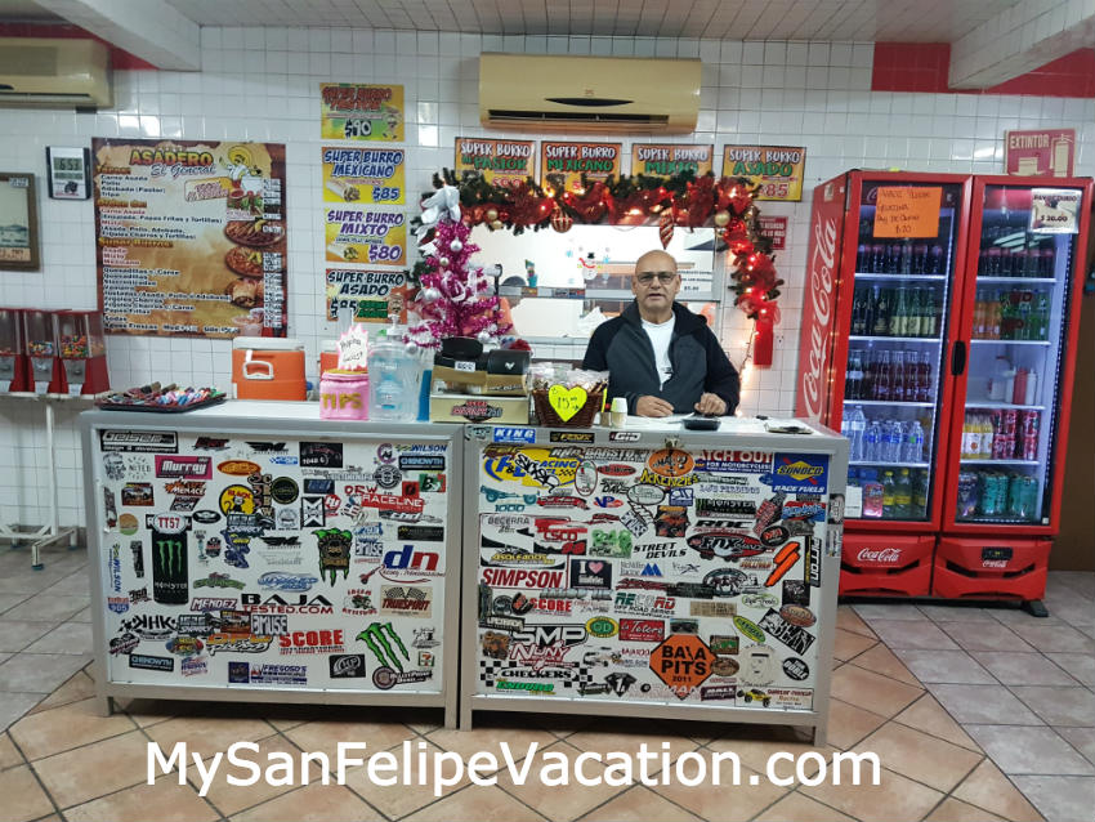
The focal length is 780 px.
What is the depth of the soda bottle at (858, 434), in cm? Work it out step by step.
Edge pixels: (859, 407), (855, 460)
Actual size ≈ 31.2 cm
Size in the image = sqrt((859 - 855)^2 + (460 - 407)^2) = 53 px
Distance from the camera = focal length * actual size / size in the image = 780 * 31.2 / 53 = 459.2 cm
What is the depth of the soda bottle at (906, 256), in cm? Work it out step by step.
Edge pixels: (906, 242), (905, 274)
Actual size ≈ 18.3 cm
Size in the image = sqrt((906 - 905)^2 + (274 - 242)^2) = 32 px
Distance from the camera = focal length * actual size / size in the image = 780 * 18.3 / 32 = 446.1 cm
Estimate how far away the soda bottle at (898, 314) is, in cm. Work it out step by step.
Edge pixels: (902, 287), (896, 336)
Actual size ≈ 28.0 cm
Size in the image = sqrt((902 - 896)^2 + (336 - 287)^2) = 49 px
Distance from the camera = focal length * actual size / size in the image = 780 * 28.0 / 49 = 445.7 cm
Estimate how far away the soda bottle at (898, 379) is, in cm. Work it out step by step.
Edge pixels: (898, 351), (896, 401)
Actual size ≈ 28.9 cm
Size in the image = sqrt((898 - 896)^2 + (401 - 351)^2) = 50 px
Distance from the camera = focal length * actual size / size in the image = 780 * 28.9 / 50 = 450.8 cm
